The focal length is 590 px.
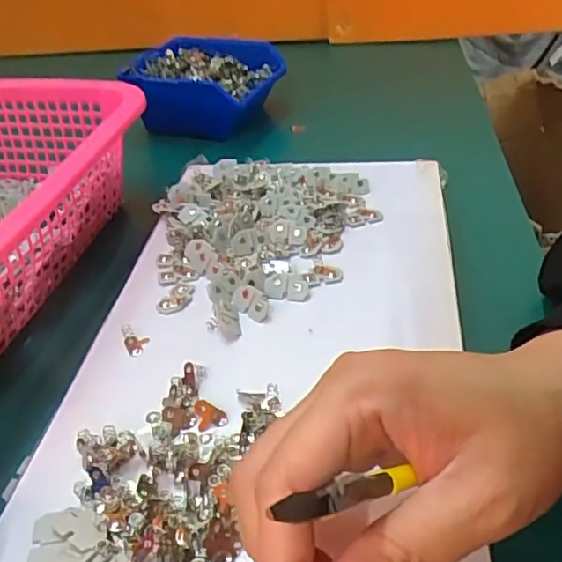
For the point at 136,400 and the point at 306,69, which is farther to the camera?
the point at 306,69

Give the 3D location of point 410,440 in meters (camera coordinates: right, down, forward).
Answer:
(0.039, 0.048, 0.177)

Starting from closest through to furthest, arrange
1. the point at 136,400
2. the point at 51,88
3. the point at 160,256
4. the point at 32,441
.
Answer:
the point at 136,400, the point at 32,441, the point at 160,256, the point at 51,88

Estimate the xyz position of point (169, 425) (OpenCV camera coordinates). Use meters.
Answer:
(-0.054, 0.070, 0.283)

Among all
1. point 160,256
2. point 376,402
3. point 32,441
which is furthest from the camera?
point 160,256

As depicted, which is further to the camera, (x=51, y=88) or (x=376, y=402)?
(x=51, y=88)

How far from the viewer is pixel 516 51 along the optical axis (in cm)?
133.1

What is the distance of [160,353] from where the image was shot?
329 millimetres

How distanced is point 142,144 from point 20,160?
0.414 ft

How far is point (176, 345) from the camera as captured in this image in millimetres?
332

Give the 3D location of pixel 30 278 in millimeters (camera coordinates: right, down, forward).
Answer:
(-156, -1, 367)

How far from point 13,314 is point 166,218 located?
0.121 meters

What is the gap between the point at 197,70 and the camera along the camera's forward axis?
23.14 inches

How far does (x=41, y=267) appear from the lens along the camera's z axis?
14.60 inches

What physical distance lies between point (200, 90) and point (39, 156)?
153mm

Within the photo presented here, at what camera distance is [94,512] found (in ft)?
0.831

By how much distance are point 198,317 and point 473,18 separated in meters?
0.535

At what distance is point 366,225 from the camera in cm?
40.6

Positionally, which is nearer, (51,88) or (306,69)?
(51,88)

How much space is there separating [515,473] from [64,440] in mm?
210

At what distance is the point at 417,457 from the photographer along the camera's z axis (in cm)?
17.7

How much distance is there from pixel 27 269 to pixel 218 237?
0.120 m

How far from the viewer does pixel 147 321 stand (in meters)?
0.346
